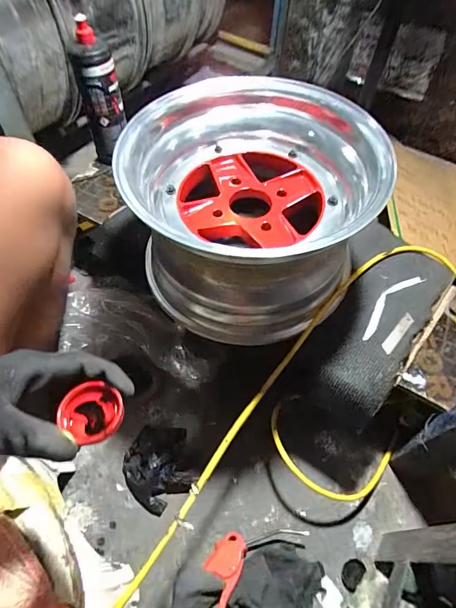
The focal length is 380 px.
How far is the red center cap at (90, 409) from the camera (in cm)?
28.1
